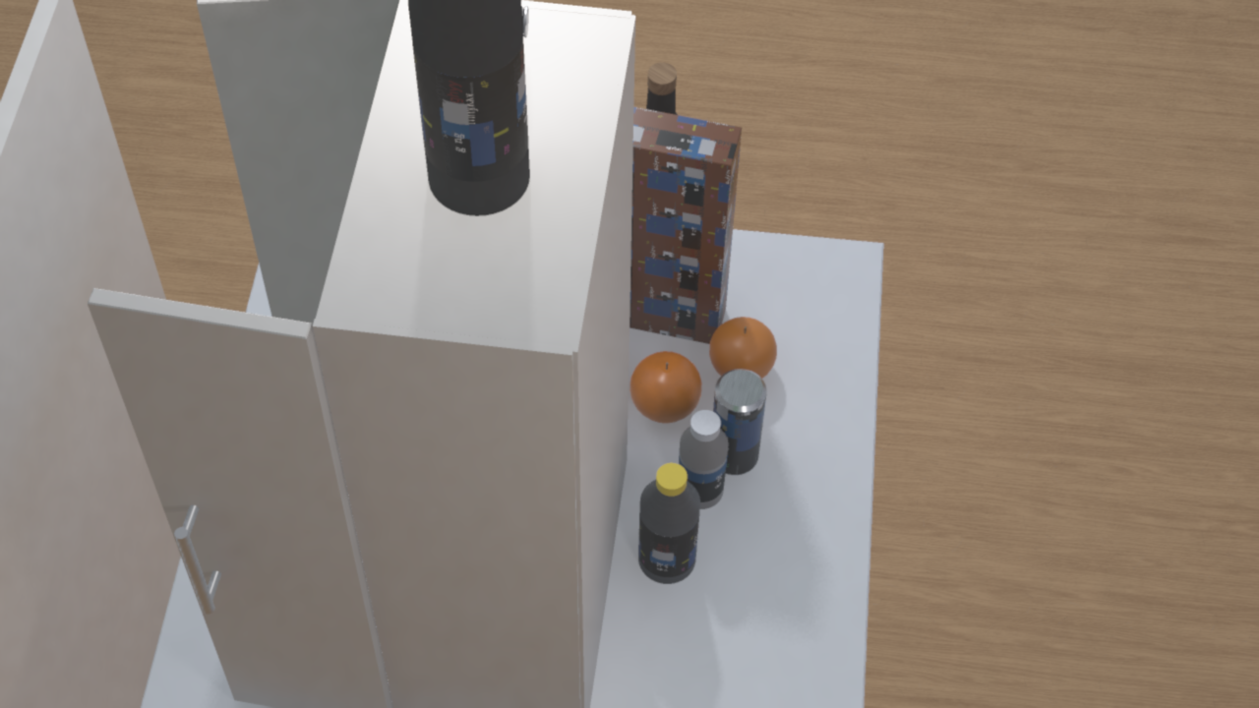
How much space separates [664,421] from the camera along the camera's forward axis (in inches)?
83.37

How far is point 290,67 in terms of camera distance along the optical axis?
5.353 feet

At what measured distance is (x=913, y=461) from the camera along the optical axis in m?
2.897

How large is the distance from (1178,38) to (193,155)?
1676 mm

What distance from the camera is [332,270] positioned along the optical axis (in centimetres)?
141.5

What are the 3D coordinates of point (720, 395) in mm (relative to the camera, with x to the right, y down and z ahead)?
(93, 43, 2010)

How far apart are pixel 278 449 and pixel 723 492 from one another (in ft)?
2.262

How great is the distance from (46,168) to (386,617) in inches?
26.41

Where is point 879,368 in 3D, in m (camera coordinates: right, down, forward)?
(0.380, 0.022, 2.989)

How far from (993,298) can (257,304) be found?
1.294 m

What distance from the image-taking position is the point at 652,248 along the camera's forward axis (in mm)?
2086

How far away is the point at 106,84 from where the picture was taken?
3.294 meters

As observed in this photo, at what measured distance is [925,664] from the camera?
271.4 cm

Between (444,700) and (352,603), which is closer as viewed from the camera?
(352,603)

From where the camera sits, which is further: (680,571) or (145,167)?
(145,167)

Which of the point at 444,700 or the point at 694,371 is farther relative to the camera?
the point at 694,371

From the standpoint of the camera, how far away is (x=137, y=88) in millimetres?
3290
